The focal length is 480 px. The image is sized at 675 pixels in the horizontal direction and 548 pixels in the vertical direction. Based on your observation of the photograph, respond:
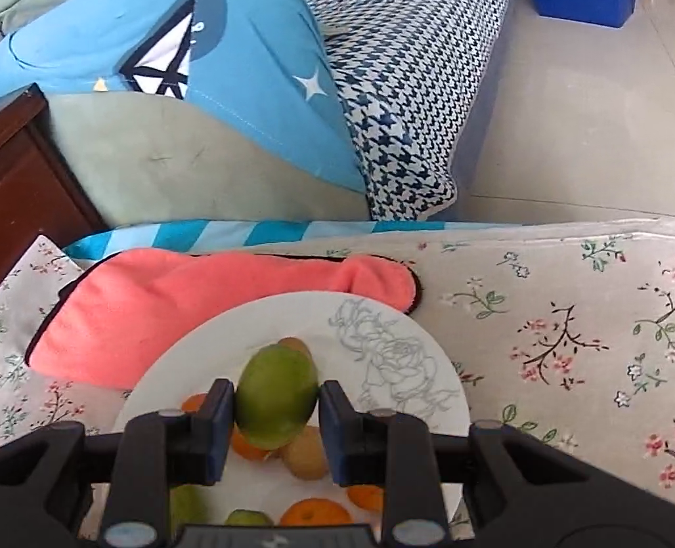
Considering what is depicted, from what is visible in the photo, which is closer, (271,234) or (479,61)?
(271,234)

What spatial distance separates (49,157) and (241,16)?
30.0 cm

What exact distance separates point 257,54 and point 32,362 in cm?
29.1

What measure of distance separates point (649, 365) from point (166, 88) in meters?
0.385

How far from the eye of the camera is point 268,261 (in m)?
0.347

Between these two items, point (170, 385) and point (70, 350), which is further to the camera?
point (70, 350)

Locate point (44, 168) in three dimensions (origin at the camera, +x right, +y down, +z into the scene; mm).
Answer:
(-312, -116, 449)

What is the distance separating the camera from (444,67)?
64.8 cm

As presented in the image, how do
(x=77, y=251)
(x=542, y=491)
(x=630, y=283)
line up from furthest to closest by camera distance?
(x=77, y=251) → (x=630, y=283) → (x=542, y=491)

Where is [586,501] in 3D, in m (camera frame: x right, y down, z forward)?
(0.039, 0.034, 0.061)

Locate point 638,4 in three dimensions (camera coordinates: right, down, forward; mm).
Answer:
(1171, -992, 1371)

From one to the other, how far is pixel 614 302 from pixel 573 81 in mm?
1073

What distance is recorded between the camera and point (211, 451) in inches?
3.65

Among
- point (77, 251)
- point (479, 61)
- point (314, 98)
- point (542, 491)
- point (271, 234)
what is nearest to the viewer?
point (542, 491)

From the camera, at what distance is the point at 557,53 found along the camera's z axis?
3.988 ft

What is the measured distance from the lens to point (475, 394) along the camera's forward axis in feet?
0.822

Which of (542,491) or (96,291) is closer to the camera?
(542,491)

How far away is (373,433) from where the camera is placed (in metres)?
0.099

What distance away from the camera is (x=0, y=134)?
1.245 feet

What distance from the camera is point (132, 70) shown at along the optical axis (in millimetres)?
348

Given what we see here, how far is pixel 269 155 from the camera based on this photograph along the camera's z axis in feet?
1.229

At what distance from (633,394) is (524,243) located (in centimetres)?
13.1

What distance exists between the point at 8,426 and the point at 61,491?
0.345 m
